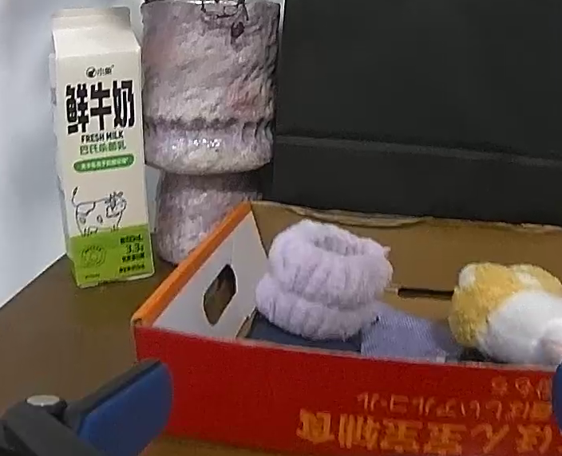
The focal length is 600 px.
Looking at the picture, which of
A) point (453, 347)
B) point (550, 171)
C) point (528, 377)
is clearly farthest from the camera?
point (550, 171)

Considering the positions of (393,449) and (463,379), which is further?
(393,449)

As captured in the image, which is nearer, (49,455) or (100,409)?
(49,455)

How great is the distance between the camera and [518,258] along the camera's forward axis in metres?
0.465

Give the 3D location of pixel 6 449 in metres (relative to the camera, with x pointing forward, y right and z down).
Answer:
(0.087, -0.047, 0.036)

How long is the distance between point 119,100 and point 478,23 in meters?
0.297

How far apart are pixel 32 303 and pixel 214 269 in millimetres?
179

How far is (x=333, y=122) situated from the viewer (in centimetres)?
48.5

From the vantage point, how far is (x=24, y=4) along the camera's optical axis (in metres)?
0.610

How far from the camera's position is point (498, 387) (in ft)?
0.857

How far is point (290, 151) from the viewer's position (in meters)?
0.494

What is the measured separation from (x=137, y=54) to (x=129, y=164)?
0.091 metres

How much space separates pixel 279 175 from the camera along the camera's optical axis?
0.501 m

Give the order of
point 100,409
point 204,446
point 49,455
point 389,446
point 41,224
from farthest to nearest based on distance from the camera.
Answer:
point 41,224
point 204,446
point 389,446
point 100,409
point 49,455

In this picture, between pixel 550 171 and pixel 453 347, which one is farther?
pixel 550 171

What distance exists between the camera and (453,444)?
11.02 inches

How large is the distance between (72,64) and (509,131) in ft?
1.173

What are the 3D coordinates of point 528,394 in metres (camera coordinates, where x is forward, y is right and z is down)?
(0.259, 0.116, 0.081)

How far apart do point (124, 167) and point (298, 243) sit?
0.218 metres

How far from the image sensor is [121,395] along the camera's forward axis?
0.121m

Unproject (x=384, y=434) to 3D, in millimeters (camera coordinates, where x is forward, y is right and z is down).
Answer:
(285, 50, 105)

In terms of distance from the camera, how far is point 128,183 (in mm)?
493

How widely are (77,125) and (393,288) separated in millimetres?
295
